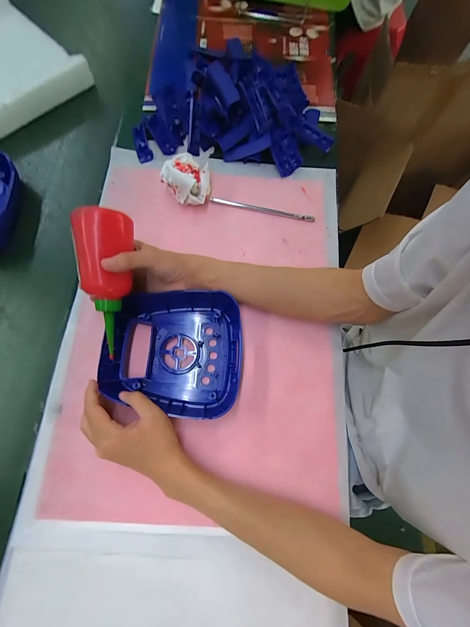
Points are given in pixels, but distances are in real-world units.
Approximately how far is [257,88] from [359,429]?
608 millimetres

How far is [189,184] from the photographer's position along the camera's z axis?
1.355 ft

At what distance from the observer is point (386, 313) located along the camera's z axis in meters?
0.346

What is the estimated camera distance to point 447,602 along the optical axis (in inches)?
7.27

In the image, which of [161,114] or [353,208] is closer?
[161,114]

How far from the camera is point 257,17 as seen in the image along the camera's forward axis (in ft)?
2.103

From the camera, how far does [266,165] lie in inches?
19.51

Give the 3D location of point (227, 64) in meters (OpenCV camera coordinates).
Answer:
(-0.016, -0.454, 0.527)

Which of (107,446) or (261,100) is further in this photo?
(261,100)

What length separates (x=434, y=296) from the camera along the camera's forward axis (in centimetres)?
28.3

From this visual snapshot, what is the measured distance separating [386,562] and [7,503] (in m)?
0.755

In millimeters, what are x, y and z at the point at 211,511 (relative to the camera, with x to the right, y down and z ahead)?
(-26, 217, 264)

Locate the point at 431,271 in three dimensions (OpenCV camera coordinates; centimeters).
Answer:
(19.4, -3.9, 27.0)

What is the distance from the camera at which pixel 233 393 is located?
347mm

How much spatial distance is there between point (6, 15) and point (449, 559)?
3.346 ft

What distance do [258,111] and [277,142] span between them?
0.194 feet

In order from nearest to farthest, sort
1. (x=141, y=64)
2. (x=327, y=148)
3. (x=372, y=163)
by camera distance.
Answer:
(x=327, y=148), (x=141, y=64), (x=372, y=163)

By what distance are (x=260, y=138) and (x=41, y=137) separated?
41.8 centimetres

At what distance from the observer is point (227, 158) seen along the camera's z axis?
1.600ft

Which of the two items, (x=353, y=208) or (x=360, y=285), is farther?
(x=353, y=208)

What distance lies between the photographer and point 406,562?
21.8 centimetres

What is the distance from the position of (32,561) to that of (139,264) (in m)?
0.365

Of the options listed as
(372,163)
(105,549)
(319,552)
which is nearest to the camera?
(319,552)
